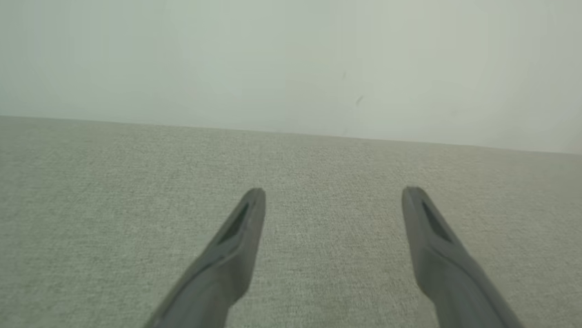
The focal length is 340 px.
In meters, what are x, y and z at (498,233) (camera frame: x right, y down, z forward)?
(0.156, 0.051, 0.232)

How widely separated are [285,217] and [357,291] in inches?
2.75

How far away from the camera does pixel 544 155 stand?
0.415 m

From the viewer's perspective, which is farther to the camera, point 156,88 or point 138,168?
point 156,88

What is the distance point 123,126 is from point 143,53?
6.88 inches

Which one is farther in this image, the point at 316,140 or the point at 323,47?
the point at 323,47

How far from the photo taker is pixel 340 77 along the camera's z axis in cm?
51.7

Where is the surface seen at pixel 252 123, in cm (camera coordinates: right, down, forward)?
(-5.8, -6.1, 53.2)

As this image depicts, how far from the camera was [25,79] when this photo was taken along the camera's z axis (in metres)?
0.462

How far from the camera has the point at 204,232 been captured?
7.85 inches

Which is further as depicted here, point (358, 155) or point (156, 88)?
point (156, 88)

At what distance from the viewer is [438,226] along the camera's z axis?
8.6 cm

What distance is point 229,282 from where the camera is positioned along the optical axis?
8.1 cm

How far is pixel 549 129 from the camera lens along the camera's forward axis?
61.6 centimetres

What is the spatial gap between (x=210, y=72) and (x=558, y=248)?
452 millimetres

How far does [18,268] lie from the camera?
0.166 m

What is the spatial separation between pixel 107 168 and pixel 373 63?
400 millimetres

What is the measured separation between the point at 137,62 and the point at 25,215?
1.062 feet

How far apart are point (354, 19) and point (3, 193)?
1.433ft

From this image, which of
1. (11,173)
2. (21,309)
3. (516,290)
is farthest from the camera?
(11,173)

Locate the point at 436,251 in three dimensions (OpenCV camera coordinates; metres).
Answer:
(0.035, 0.021, 0.077)

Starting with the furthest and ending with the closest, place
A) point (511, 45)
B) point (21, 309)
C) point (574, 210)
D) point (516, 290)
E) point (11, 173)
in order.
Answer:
point (511, 45) > point (574, 210) > point (11, 173) > point (516, 290) > point (21, 309)

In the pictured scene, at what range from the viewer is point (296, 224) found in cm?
21.5
